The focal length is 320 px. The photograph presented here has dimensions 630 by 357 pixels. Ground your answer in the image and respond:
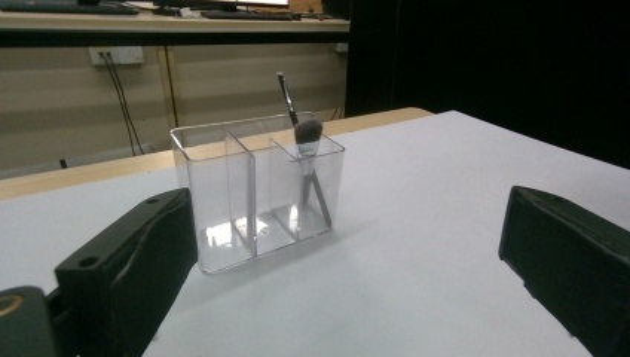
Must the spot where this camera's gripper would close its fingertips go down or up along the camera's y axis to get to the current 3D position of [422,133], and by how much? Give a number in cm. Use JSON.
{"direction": "up", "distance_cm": 8.7}

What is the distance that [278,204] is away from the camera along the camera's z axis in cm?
25.7

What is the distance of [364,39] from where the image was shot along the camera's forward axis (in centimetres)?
137.6

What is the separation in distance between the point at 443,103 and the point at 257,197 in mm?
1266

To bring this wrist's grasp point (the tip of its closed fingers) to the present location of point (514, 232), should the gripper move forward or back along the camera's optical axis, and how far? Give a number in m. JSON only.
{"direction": "back", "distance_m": 0.028}

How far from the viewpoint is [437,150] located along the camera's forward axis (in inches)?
19.62

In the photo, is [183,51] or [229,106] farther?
[229,106]

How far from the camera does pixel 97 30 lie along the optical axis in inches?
32.74

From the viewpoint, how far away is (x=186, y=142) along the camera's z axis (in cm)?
24.7

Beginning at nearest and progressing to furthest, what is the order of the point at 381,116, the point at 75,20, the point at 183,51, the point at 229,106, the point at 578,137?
1. the point at 381,116
2. the point at 578,137
3. the point at 75,20
4. the point at 183,51
5. the point at 229,106

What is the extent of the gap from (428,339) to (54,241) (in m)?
0.308

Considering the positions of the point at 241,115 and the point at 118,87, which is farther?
the point at 241,115

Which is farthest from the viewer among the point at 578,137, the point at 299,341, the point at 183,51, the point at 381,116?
the point at 183,51

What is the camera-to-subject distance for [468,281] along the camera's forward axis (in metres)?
0.268

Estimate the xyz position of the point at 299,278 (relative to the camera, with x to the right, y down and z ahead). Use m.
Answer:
(-0.013, 0.080, 0.257)

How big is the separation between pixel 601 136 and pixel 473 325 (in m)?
0.969

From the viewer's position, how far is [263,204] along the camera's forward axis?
0.249 metres

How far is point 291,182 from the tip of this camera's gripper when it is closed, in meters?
0.143

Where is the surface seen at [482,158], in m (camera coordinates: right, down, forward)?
(0.253, -0.031, 0.488)

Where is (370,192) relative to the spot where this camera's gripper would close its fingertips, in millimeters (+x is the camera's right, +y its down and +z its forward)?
(55, 9, 265)

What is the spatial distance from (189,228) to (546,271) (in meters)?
0.089

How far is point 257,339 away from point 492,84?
1.207 m

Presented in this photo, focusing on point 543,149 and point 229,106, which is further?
point 229,106

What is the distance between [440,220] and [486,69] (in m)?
1.014

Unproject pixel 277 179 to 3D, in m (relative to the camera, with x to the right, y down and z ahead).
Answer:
(-0.029, 0.000, 0.244)

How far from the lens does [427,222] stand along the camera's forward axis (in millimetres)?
336

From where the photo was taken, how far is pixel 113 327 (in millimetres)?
58
